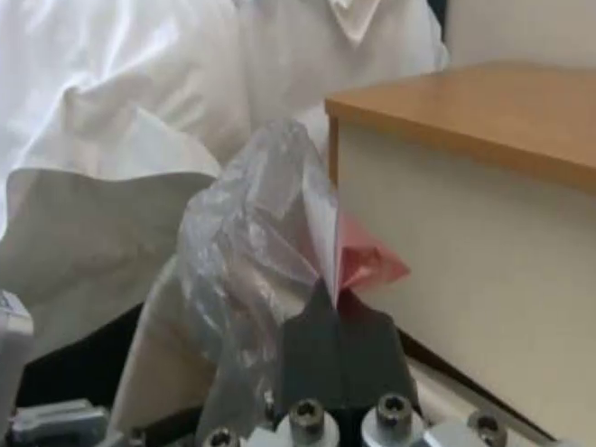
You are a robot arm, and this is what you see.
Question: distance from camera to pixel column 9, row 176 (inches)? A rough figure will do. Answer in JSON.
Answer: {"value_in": 10}

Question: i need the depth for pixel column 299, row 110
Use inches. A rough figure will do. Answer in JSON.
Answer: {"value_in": 24}

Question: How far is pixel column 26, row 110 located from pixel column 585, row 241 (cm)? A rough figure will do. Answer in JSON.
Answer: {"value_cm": 37}

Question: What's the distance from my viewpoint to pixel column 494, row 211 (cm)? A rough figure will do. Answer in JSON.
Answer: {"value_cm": 34}

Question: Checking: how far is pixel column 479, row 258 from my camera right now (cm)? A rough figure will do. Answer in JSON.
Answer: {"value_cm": 35}

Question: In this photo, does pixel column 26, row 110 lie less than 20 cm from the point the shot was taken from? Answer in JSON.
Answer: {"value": false}

